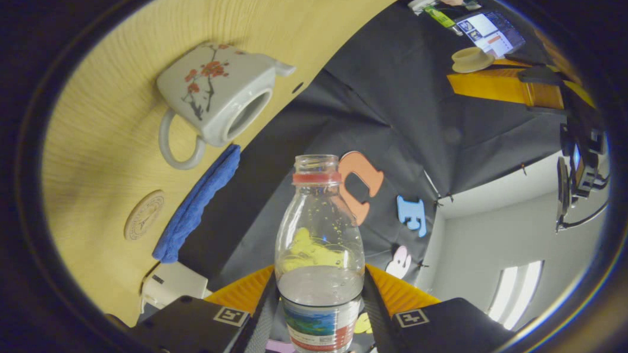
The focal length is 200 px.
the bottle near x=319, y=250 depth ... 4.0 in.
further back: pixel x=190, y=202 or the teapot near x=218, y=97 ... Pixel x=190, y=202.
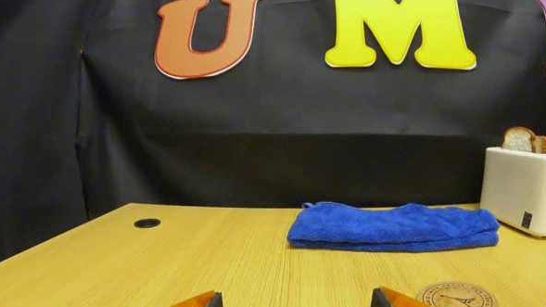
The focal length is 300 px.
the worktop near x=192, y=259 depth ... 14.5 in.
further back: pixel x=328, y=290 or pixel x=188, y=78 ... Pixel x=188, y=78.
